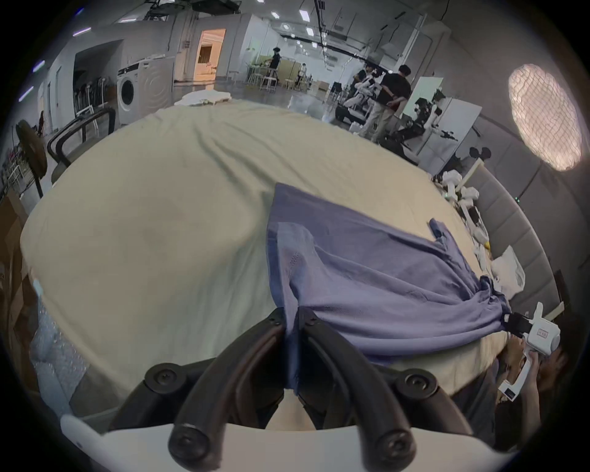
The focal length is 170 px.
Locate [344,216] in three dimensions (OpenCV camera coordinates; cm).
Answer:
(9.0, -3.8, 31.1)

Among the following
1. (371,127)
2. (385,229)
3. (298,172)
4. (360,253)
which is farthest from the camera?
(371,127)

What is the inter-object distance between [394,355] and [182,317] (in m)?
0.27

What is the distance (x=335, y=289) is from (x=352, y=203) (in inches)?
8.75

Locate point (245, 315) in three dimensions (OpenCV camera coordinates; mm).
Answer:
(-55, 87, 177)

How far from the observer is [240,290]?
0.19 meters

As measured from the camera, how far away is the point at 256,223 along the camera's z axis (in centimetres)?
25.9

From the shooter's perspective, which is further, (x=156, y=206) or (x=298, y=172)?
(x=298, y=172)

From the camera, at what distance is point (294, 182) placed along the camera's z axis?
0.35m

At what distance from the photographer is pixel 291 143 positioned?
1.579 feet

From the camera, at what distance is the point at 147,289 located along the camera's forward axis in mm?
153

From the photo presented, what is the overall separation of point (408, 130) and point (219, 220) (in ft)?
9.79

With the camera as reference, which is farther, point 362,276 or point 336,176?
point 336,176

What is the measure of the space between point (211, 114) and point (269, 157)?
0.41 meters

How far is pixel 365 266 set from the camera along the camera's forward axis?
25.3 centimetres

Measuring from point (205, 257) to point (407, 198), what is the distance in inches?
23.45

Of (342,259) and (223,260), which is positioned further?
(342,259)

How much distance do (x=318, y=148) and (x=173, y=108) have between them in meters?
0.72

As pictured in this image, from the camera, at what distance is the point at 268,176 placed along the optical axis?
0.34m

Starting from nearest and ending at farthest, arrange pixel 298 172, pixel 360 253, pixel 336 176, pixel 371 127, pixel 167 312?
pixel 167 312 < pixel 360 253 < pixel 298 172 < pixel 336 176 < pixel 371 127

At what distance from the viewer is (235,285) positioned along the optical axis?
19.4cm

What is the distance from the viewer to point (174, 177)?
0.27m

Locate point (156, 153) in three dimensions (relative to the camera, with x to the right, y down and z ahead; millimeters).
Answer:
(-339, -203, 303)
